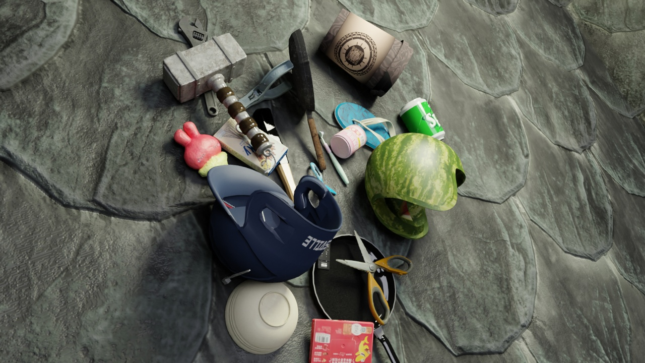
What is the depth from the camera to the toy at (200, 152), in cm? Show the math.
Opposite edges: (184, 123), (212, 168)
Real size across the view ~ 11.3 cm
Size in the image = sqrt((212 - 184)**2 + (168 - 123)**2) = 53 px
Focal length ~ 460 px
Distance from the camera = focal length * real size / size in the image = 460 * 11.3 / 53 = 98.1 cm
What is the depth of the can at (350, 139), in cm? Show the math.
Opposite edges: (333, 152), (363, 129)
Real size across the view ~ 9.9 cm
Size in the image = sqrt((363 - 333)**2 + (152 - 129)**2) = 38 px
Distance from the camera = focal length * real size / size in the image = 460 * 9.9 / 38 = 119.8 cm
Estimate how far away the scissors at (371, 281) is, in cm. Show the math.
Opposite edges: (354, 234), (412, 264)
Real size across the view ~ 15.1 cm
Size in the image = sqrt((412 - 354)**2 + (264 - 234)**2) = 65 px
Distance from the camera = focal length * real size / size in the image = 460 * 15.1 / 65 = 106.9 cm
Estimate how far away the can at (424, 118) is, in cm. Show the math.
Opposite edges: (416, 98), (440, 140)
Real size across the view ~ 14.4 cm
Size in the image = sqrt((440 - 416)**2 + (140 - 98)**2) = 48 px
Distance from the camera = focal length * real size / size in the image = 460 * 14.4 / 48 = 138.0 cm
